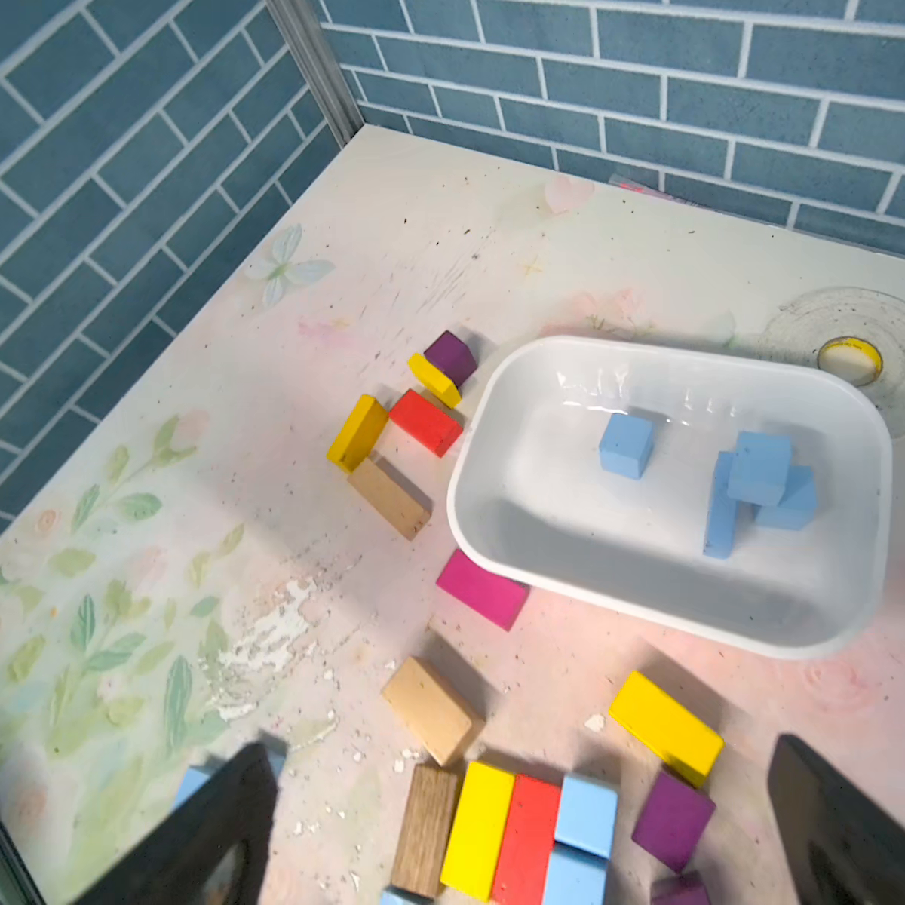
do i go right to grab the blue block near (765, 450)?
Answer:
yes
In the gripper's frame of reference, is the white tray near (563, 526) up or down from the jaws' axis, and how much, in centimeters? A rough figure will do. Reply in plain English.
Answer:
The up/down offset of the white tray near (563, 526) from the tool axis, in the tool frame, is 11 centimeters down.
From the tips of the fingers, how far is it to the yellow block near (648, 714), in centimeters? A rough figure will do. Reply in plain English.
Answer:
Straight-line range from the fingertips to the yellow block near (648, 714): 22 centimeters.
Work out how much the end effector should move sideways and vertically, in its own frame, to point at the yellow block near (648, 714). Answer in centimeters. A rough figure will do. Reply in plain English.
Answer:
The sideways and vertical offset from the gripper's axis to the yellow block near (648, 714) is 8 centimeters right and 16 centimeters down.
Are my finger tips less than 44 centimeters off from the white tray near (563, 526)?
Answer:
yes
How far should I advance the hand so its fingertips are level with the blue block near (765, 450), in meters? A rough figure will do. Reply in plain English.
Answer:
Along the tool axis, the blue block near (765, 450) sits beyond the tool tip by 0.21 meters.
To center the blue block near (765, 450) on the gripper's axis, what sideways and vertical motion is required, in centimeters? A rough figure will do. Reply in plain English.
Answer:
To center the blue block near (765, 450) on the tool axis, the gripper moves 15 centimeters right and 4 centimeters down.
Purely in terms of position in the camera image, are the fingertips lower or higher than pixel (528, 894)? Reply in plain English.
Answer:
The fingertips are higher in the camera image.
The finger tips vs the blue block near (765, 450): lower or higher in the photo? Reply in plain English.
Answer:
In the photo, the finger tips appear lower than the blue block near (765, 450).
